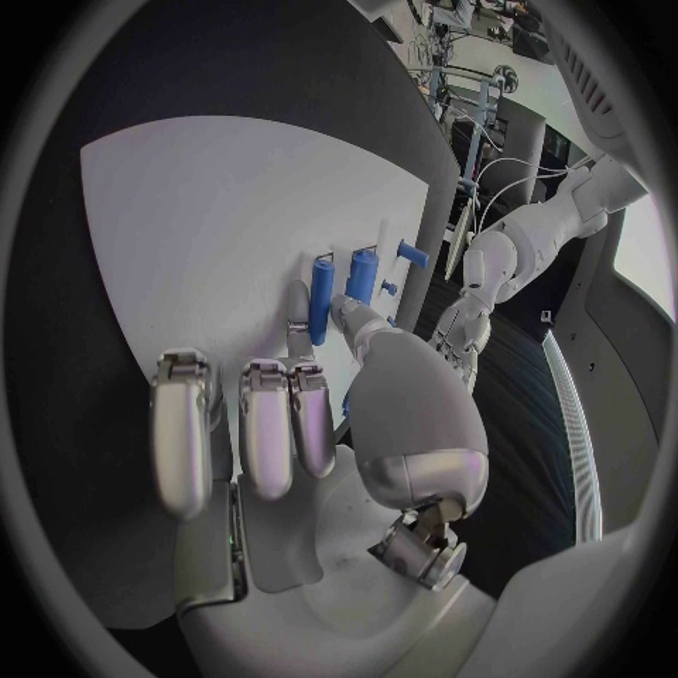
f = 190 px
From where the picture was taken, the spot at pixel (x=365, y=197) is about 154 mm away.
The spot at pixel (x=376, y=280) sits 224 mm from the camera.
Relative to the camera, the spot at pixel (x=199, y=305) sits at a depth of 84 mm.
